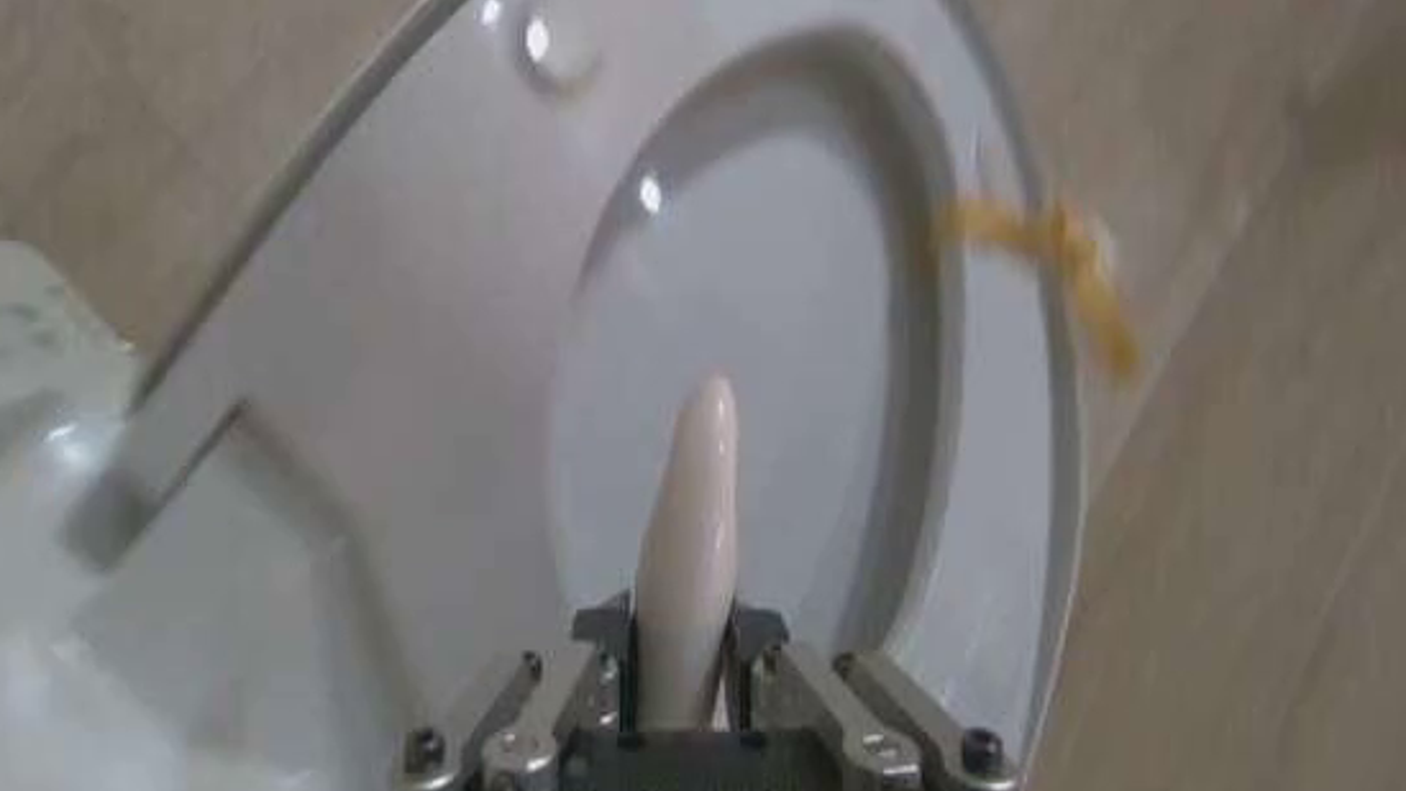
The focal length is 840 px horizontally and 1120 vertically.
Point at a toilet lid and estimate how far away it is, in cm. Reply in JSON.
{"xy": [475, 254], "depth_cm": 32.2}
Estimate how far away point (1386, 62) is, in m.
0.931
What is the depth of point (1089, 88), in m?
0.892
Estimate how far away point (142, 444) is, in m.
0.313
